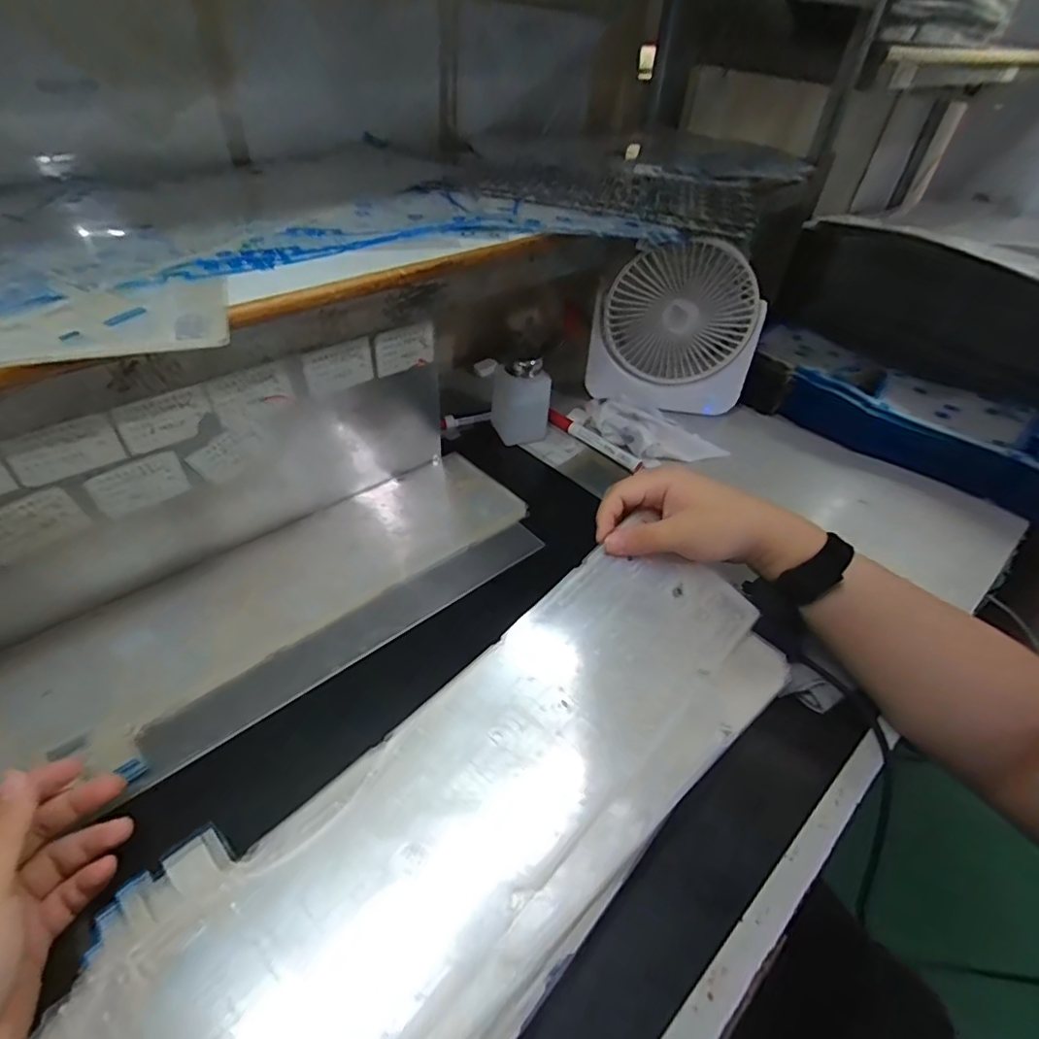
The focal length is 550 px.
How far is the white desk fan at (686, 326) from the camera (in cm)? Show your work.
Opposite edges: (592, 322), (763, 322)
Physical size ≈ 20.7 cm
Apparent size = 763 - 592 = 171 px
Distance = focal length · physical size / apparent size = 550 · 20.7 / 171 = 66.6 cm
